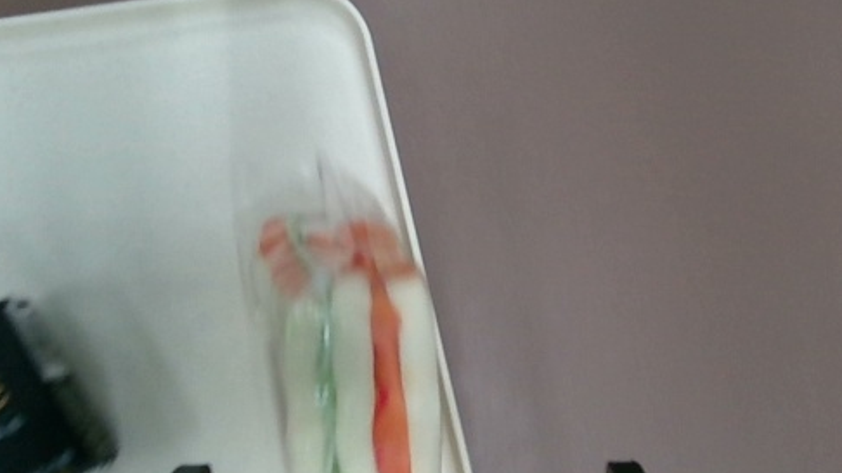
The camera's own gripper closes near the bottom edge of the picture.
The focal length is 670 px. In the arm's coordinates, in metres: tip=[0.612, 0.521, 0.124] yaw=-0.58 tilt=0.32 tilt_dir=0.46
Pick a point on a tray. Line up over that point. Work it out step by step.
Tray: pixel (90, 153)
Spot straight below the gripper: (392, 423)
Gap right in the image ≈ -0.125 m
Gap up in the image ≈ 0.112 m
Image right, in the arm's axes = (cos(yaw), sin(yaw)) = (cos(-0.58), sin(-0.58)) = (0.836, -0.548)
Image up, in the arm's axes = (-sin(yaw), cos(yaw)) = (0.548, 0.836)
Move = gap right × image right + gap up × image up = -0.125 × (0.836, -0.548) + 0.112 × (0.548, 0.836) = (-0.043, 0.162) m
Target = tip + move = (0.612, 0.521) + (-0.043, 0.162) = (0.569, 0.683) m
Length of the move = √((-0.043)² + 0.162²) = 0.168 m
Lined up to begin with (within 0.02 m)? 0.168 ≥ 0.02, so no
